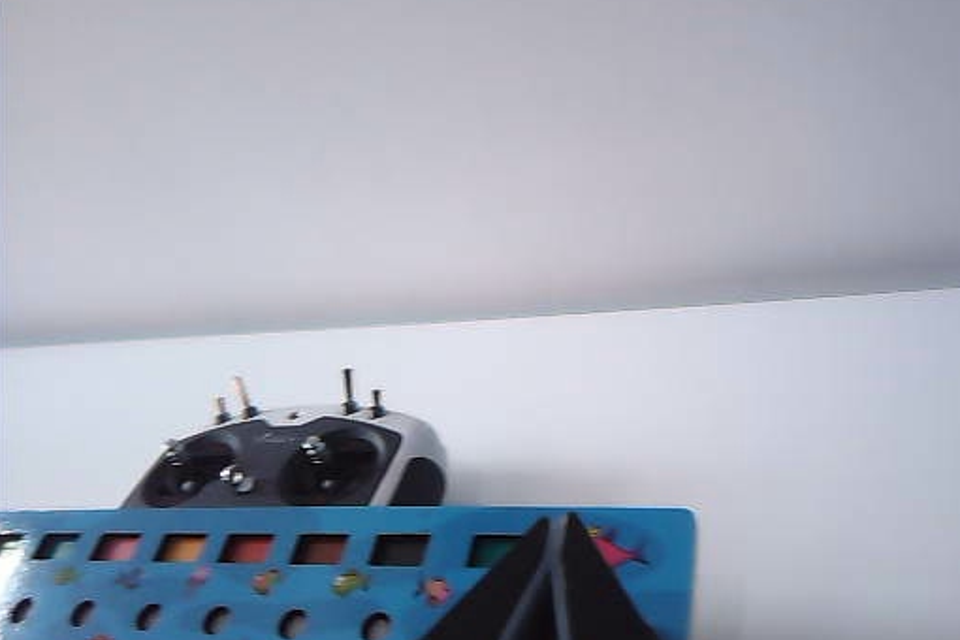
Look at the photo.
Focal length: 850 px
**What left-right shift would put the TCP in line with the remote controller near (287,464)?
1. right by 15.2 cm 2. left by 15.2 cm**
2

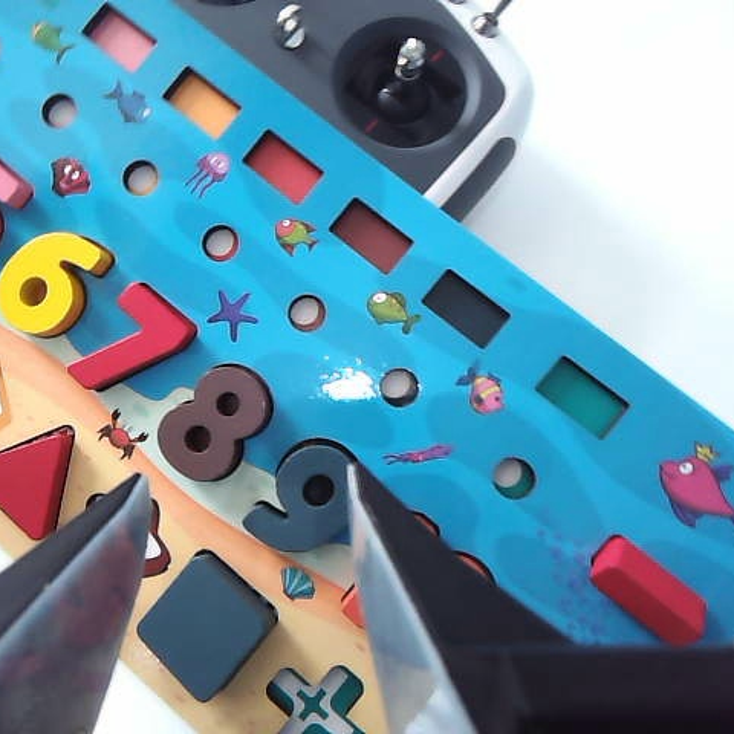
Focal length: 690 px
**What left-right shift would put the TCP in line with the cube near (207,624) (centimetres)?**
Left by 1.7 cm.

